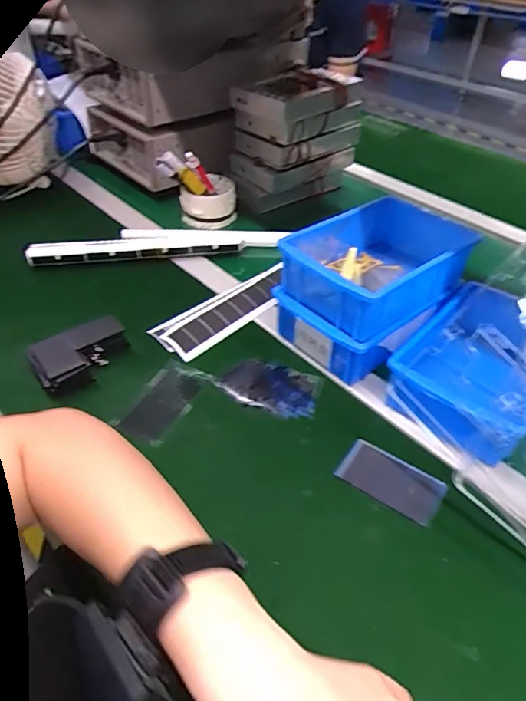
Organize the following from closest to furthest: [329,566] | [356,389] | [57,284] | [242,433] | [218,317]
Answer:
1. [329,566]
2. [242,433]
3. [356,389]
4. [218,317]
5. [57,284]

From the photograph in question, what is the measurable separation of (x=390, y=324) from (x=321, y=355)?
0.083 meters

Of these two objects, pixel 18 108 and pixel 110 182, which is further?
pixel 110 182

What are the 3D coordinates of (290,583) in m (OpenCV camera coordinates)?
(0.021, 0.181, 0.382)

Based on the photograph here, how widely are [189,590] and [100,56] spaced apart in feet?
2.653

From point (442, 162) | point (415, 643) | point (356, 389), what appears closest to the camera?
point (415, 643)

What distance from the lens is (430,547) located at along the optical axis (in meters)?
0.408

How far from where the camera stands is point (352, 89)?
30.14 inches

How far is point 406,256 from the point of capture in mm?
647

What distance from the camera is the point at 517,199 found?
97.3 cm

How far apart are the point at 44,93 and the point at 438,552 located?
823 millimetres

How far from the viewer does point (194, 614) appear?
24.0 cm

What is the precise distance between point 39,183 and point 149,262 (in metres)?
0.319

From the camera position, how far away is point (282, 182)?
0.808m

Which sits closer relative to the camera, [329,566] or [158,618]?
[158,618]

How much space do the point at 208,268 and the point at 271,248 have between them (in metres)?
0.110

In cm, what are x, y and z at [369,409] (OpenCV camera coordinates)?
(11.2, 6.1, 51.2)

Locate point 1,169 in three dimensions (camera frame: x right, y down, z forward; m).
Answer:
(-0.409, -0.283, 0.768)

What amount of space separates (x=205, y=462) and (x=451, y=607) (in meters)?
0.230

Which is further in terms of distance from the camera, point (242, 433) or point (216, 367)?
point (216, 367)

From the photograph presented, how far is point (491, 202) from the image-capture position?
0.999 meters

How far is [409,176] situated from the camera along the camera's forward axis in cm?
102.7

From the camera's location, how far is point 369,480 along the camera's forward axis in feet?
1.475
